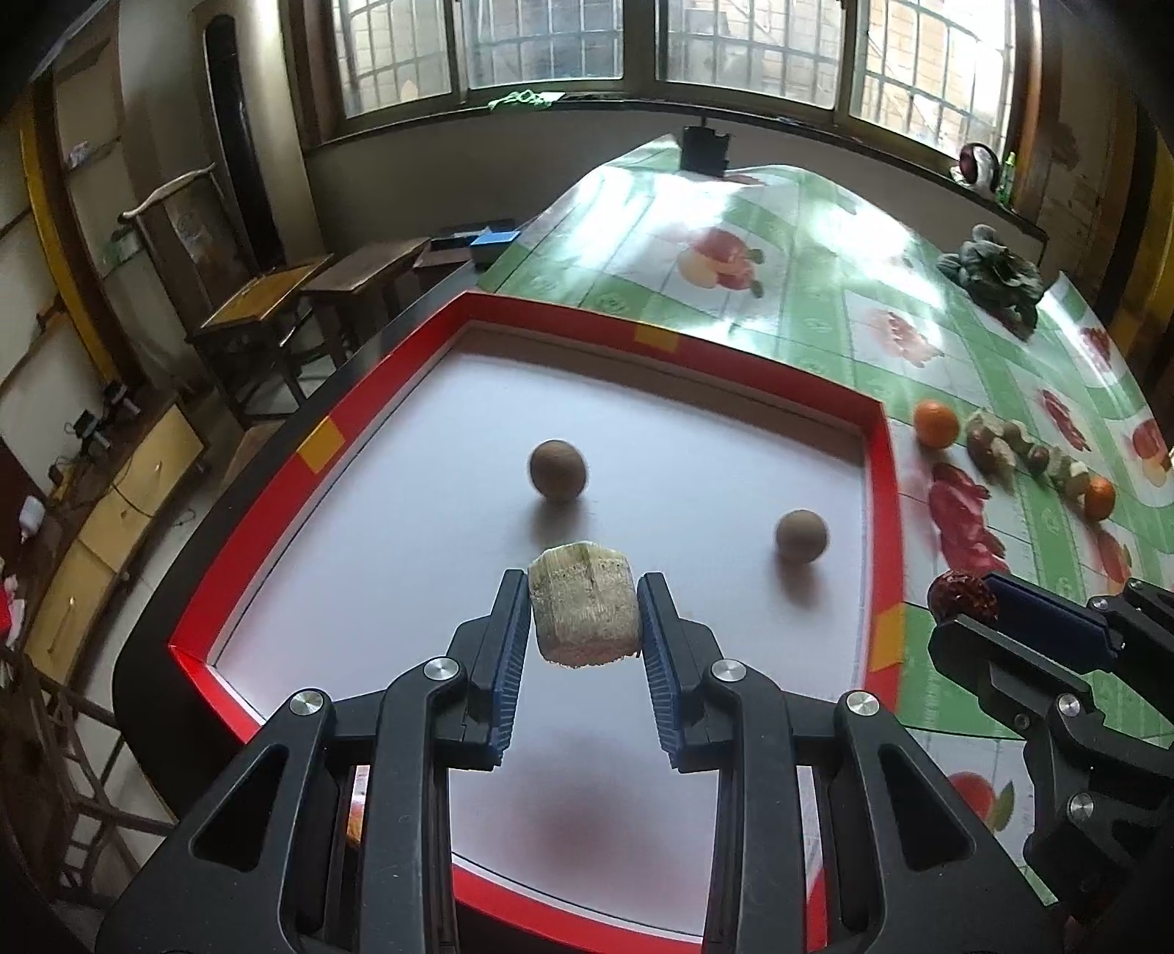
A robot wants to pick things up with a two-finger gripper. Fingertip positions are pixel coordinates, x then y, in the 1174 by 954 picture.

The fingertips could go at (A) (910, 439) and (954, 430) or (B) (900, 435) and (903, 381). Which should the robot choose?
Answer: A

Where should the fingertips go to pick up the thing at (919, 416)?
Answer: [[905, 404], [957, 462]]

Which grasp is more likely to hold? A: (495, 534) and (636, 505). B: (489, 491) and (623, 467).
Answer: B

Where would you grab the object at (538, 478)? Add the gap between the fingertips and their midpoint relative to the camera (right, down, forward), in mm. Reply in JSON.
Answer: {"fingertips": [[511, 523], [588, 450]], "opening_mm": 51, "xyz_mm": [-13, 2, 195]}

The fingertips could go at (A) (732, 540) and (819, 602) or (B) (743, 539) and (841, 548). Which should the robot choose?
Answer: B

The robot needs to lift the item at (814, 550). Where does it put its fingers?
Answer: [[754, 515], [834, 578]]

